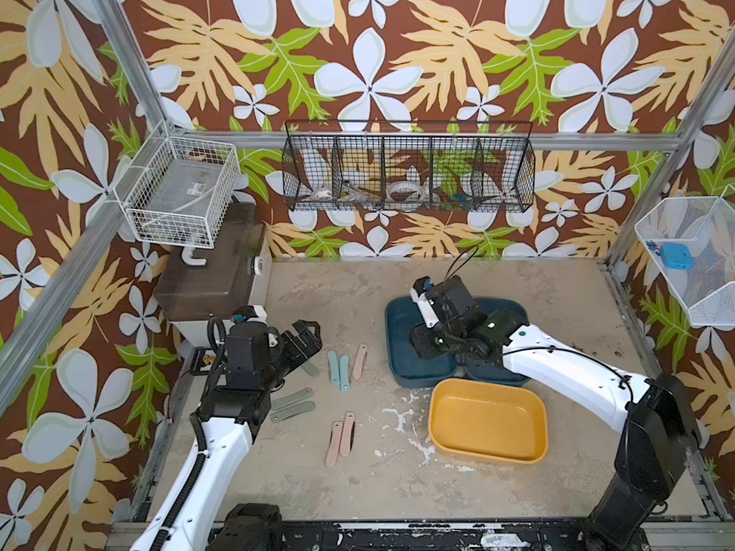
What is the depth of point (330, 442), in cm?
87.4
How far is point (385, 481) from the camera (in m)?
0.834
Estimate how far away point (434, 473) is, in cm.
84.6
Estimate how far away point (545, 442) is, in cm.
81.7
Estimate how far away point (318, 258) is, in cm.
127.1
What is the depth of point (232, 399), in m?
0.573
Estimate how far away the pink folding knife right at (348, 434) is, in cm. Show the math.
Real size: about 10.0 cm
Opposite edges: (344, 457), (351, 410)
Size in pixels = sqrt((351 - 344)^2 + (457 - 410)^2) = 48 px
Focal length: about 410 px
Distance = focal length * real size / size in pixels = 410 * 10.0 / 48 = 85.4 cm
